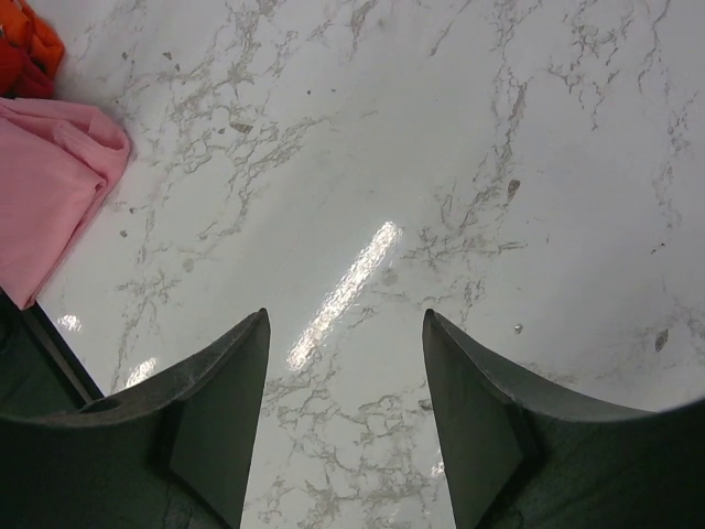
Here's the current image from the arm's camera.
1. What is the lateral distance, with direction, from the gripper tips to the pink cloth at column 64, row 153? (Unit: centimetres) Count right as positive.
-27.4
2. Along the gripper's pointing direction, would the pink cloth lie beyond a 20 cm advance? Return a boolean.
true
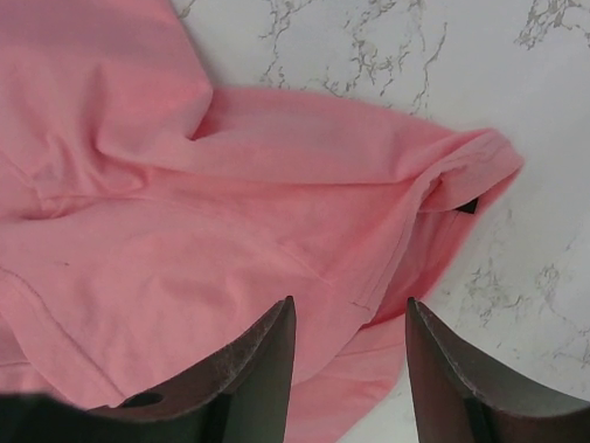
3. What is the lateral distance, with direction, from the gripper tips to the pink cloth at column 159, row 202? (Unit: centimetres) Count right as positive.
-10.9
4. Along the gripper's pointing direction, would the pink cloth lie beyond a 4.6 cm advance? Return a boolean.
true
